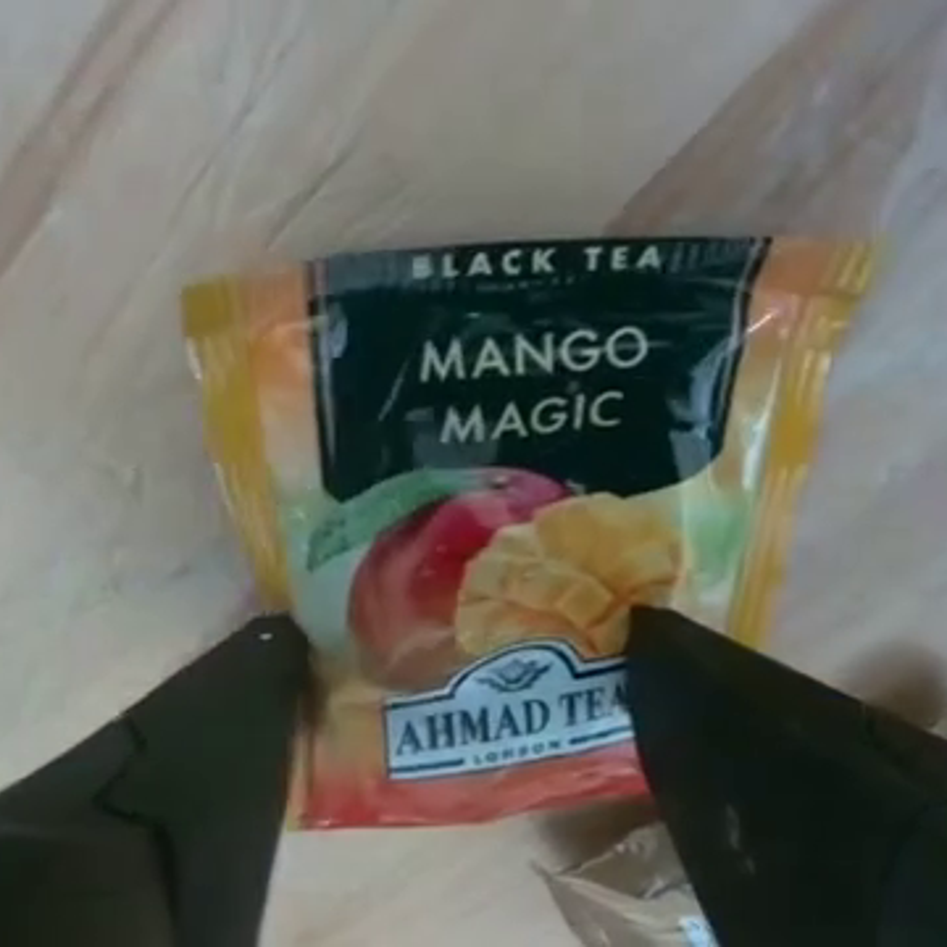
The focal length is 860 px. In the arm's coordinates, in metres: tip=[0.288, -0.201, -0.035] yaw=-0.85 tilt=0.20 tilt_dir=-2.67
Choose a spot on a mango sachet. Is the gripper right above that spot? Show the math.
Mango sachet: at (530, 514)
Where the gripper would land: (456, 630)
Offset right in the image: about 0.006 m
Offset up in the image: about 0.024 m
Image right, in the arm's axes = (cos(yaw), sin(yaw)) = (cos(-0.85), sin(-0.85)) = (0.660, -0.751)
Image up, in the arm's axes = (-sin(yaw), cos(yaw)) = (0.751, 0.660)
Move = offset right * image right + offset up * image up = 0.006 * (0.660, -0.751) + 0.024 * (0.751, 0.660) = (0.022, 0.011) m
Goal = tip + move = (0.288, -0.201) + (0.022, 0.011) = (0.310, -0.190) m
Length of the move = sqrt(0.022^2 + 0.011^2) = 0.025 m
Lined up (within 0.02 m)? 0.025 >= 0.02, so no
